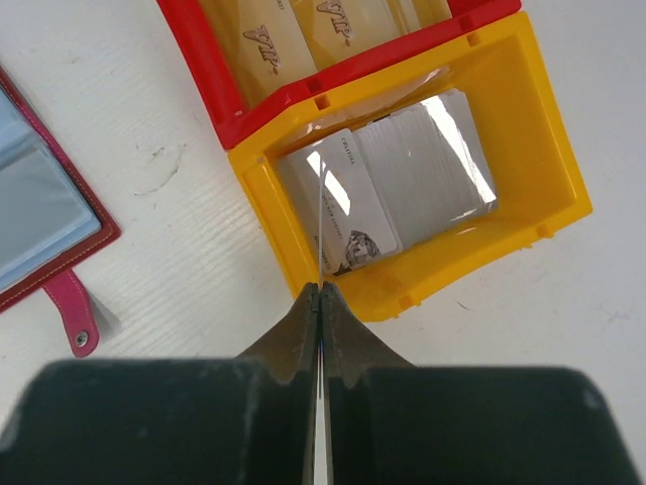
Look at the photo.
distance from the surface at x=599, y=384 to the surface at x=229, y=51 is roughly 38 centimeters
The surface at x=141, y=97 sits 26 centimeters from the camera.
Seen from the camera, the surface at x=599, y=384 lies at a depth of 32 centimeters.
